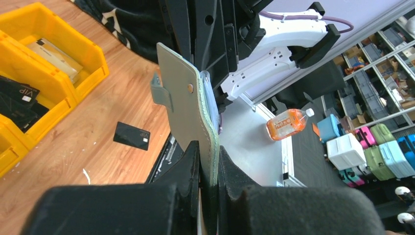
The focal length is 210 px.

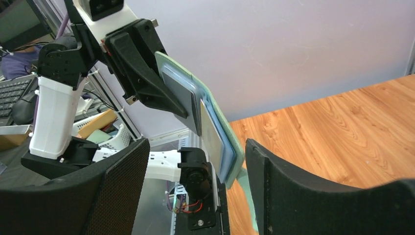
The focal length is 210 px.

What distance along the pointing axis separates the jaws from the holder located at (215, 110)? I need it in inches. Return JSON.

{"result_in": 1.8}

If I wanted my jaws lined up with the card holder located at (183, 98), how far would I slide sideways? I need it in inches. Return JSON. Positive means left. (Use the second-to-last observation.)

{"left_in": 0.7}

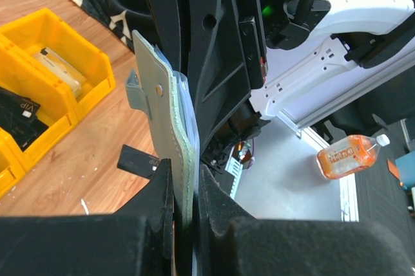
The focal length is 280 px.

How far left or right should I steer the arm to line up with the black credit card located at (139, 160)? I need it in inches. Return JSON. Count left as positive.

{"left_in": 4.0}

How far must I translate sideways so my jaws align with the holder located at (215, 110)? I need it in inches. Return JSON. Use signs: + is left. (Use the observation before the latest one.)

{"left_in": -0.6}

